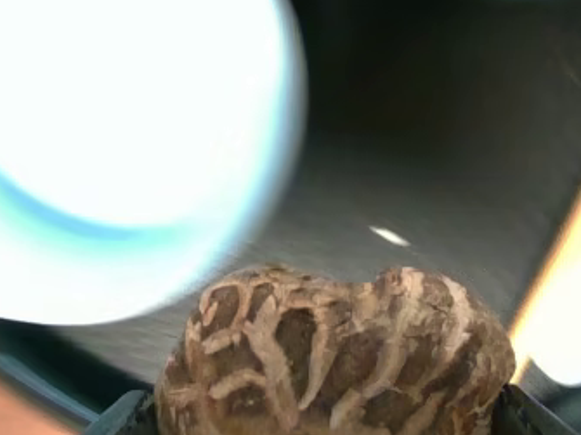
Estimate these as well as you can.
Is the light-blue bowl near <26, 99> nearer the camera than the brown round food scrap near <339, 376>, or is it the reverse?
the brown round food scrap
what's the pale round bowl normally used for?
holding food
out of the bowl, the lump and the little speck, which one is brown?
lump
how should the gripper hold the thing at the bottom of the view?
gently, don't squeeze hard
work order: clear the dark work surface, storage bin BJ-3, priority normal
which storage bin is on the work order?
bin BJ-3
